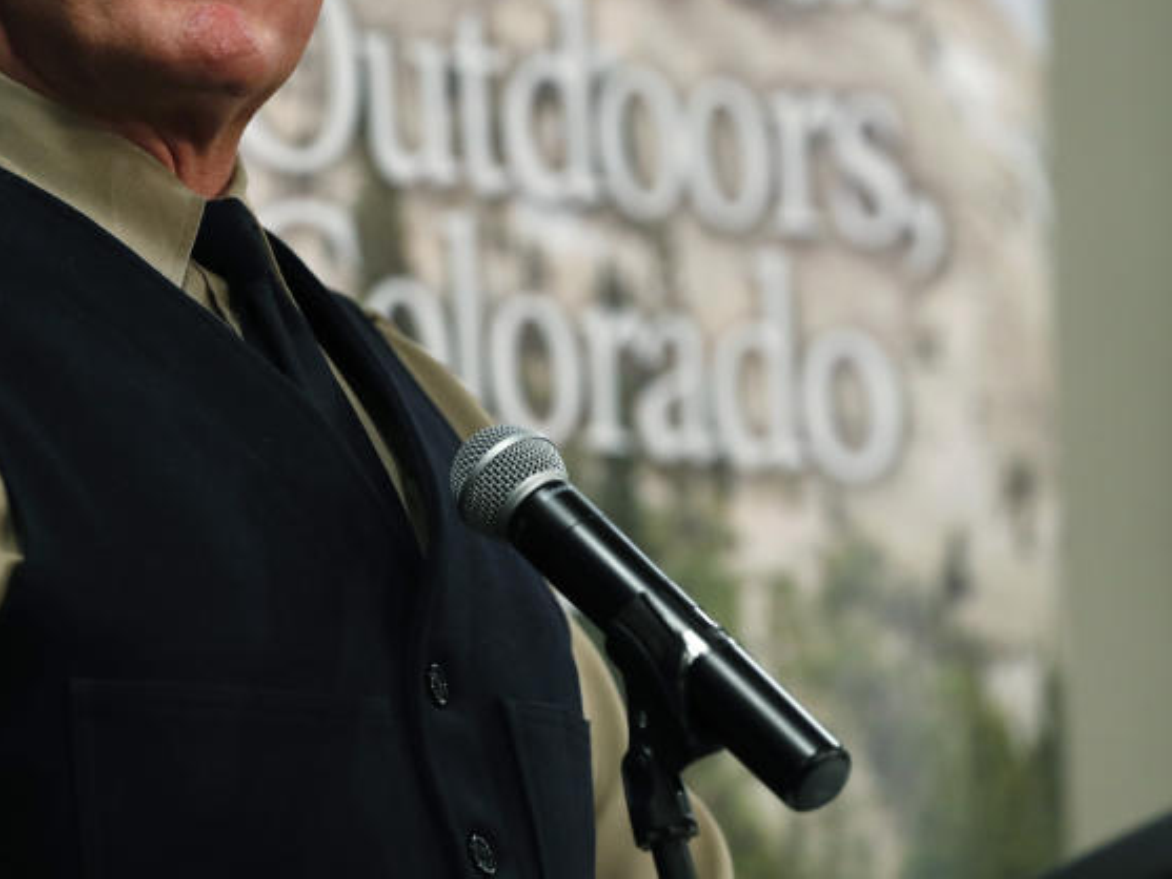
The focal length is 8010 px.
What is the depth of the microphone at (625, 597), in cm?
319.1
